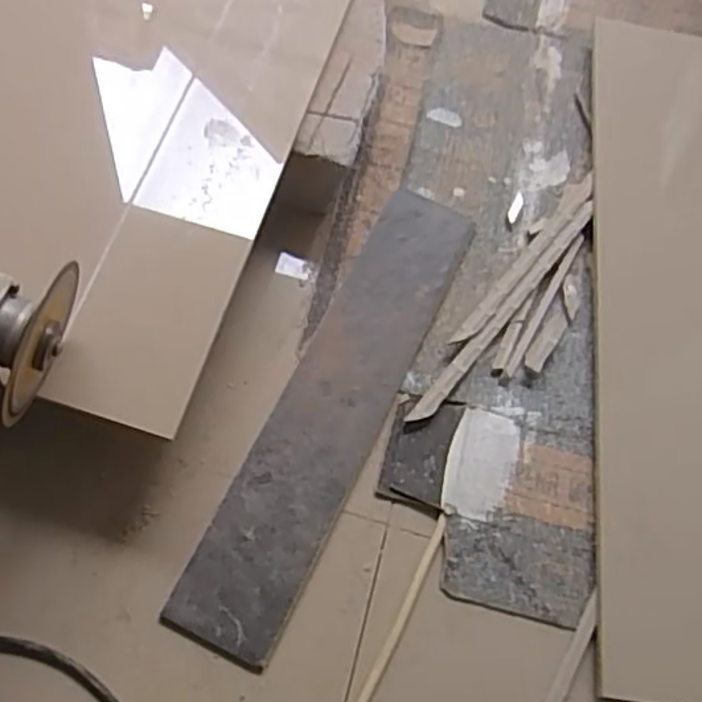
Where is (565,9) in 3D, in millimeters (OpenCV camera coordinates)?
(208, -333, 775)

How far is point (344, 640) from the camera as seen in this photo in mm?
496

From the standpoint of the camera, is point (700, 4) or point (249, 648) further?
point (700, 4)

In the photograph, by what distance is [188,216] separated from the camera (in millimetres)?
537

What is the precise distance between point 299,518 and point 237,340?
0.152 meters

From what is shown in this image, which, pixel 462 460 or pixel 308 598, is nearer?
pixel 308 598

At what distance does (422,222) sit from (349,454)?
218mm

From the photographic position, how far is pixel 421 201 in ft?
2.173

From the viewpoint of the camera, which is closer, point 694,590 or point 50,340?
point 50,340

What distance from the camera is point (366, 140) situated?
67.9 centimetres

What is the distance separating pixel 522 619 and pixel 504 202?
35.0cm

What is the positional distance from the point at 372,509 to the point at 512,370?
0.525 ft

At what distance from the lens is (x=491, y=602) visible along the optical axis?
521 millimetres

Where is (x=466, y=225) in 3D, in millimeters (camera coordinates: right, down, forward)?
(97, -106, 657)

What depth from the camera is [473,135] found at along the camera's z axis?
2.317 ft

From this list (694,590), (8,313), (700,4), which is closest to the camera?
(8,313)

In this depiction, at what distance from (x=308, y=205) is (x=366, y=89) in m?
0.102

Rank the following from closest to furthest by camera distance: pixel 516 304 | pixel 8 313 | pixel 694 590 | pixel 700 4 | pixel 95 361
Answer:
pixel 8 313 < pixel 95 361 < pixel 694 590 < pixel 516 304 < pixel 700 4

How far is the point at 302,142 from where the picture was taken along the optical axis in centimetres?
58.8

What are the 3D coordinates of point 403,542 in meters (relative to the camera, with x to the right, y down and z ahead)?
(0.037, 0.137, 0.532)

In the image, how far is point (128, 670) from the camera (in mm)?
469

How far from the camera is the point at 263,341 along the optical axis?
586 millimetres

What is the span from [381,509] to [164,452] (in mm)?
163
